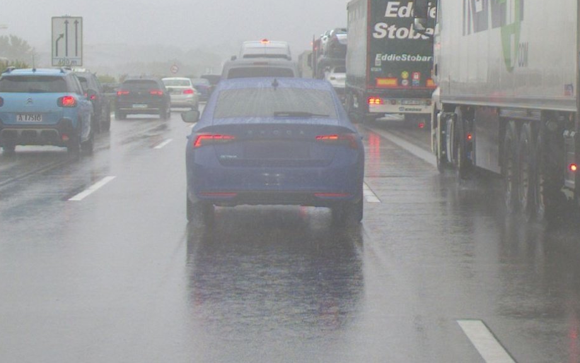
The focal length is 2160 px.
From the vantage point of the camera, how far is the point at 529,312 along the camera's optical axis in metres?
17.1

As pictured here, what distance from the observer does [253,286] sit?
20.4 m

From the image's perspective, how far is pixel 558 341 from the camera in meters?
16.9

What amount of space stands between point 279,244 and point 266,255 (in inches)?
6.9

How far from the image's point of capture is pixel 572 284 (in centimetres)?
1696

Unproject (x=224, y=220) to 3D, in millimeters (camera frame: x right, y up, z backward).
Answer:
(-613, -363, -20392)

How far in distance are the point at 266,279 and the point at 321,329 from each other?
702mm

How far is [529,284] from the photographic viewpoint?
17.0m

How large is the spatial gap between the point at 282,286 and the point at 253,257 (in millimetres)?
380

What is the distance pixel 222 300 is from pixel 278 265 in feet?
2.05

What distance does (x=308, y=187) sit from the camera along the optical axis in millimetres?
20242

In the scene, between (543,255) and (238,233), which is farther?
(238,233)

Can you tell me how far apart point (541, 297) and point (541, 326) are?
0.78 feet

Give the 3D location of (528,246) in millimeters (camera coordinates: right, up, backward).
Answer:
(1879, -509, -17055)

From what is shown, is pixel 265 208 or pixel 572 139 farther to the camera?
pixel 265 208

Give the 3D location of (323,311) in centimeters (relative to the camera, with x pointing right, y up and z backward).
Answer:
(31, -121, -2040)

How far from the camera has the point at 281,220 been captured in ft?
66.6

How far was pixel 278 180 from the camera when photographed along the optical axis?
20.3 m

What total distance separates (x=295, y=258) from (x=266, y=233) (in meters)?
0.36

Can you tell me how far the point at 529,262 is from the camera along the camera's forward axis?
17020 mm
